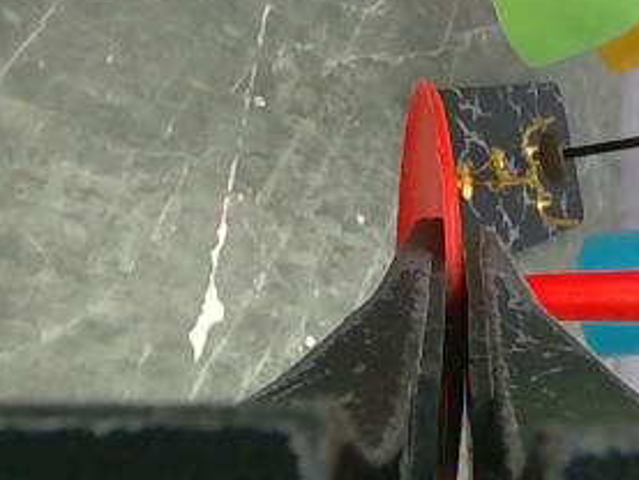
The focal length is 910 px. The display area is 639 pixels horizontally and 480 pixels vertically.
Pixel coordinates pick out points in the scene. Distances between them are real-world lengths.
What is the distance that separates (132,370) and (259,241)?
0.109m

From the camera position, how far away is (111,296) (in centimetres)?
43.8

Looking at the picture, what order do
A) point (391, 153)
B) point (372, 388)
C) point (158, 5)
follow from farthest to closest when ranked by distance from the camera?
1. point (391, 153)
2. point (158, 5)
3. point (372, 388)

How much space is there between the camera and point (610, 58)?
65.1 cm

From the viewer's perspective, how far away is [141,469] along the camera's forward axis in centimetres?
4.0

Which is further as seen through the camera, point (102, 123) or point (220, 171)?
point (220, 171)

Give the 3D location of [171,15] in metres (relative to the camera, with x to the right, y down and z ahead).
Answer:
(-0.077, -0.119, 0.483)

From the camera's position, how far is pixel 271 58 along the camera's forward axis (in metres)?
0.542

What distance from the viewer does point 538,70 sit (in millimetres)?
862

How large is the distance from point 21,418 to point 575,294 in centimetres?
13.4

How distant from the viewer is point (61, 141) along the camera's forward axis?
42.4 cm

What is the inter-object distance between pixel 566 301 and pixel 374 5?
0.510 meters

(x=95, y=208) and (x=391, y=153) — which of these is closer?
(x=95, y=208)

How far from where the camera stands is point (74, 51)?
433mm

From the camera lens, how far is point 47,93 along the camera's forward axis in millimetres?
419

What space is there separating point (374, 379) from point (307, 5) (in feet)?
1.696

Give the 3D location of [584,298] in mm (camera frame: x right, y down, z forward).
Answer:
(48, 11, 162)

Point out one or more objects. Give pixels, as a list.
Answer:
- rack (508, 135)
